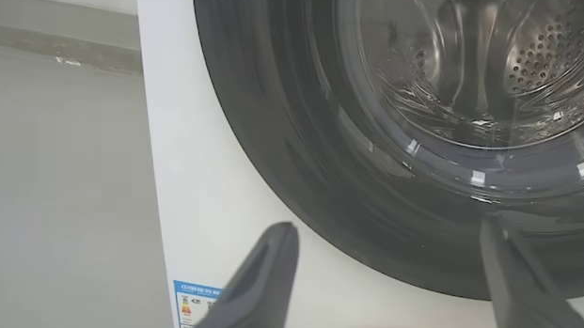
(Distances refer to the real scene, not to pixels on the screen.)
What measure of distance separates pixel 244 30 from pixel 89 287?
51.9 centimetres

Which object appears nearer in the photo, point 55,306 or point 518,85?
point 518,85

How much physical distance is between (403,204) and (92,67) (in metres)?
1.22

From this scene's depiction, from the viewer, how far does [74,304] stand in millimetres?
695

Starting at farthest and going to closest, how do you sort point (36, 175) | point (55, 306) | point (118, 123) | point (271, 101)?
point (118, 123) > point (36, 175) > point (55, 306) > point (271, 101)

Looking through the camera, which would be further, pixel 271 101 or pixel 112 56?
pixel 112 56

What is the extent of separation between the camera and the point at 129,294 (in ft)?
2.33

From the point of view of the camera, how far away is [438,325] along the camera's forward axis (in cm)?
49.6

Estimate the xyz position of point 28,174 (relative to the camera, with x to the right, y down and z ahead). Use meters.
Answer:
(-0.463, 0.021, 0.958)

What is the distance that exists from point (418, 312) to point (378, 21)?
0.31 metres

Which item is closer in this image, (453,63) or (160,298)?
(453,63)

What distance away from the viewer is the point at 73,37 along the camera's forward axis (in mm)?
1382

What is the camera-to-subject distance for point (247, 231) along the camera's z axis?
1.580ft

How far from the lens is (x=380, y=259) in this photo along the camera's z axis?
16.48 inches

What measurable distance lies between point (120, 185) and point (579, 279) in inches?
31.67

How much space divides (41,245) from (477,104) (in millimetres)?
689

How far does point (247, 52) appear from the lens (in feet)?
1.18

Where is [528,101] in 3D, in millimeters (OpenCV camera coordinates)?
(218, -59, 395)

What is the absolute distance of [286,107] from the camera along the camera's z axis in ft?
1.24

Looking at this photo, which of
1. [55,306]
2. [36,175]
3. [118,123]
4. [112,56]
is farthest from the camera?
[112,56]

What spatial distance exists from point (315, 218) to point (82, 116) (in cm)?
90.3

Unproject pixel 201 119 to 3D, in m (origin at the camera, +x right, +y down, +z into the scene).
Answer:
(-0.073, -0.037, 0.428)

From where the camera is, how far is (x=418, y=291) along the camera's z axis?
47.6cm
